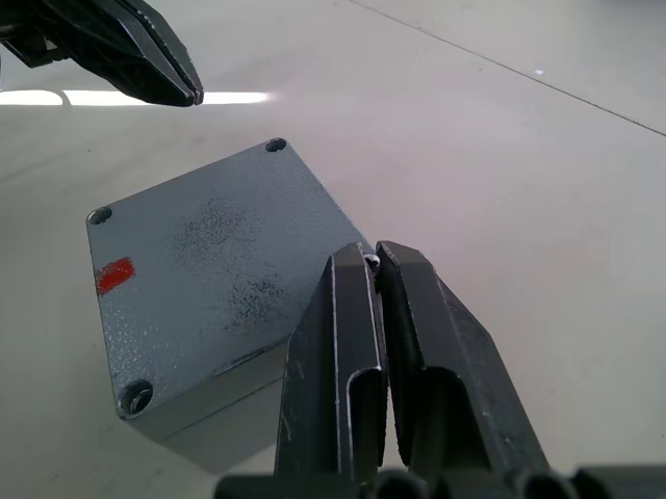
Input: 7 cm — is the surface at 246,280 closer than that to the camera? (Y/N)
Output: N.
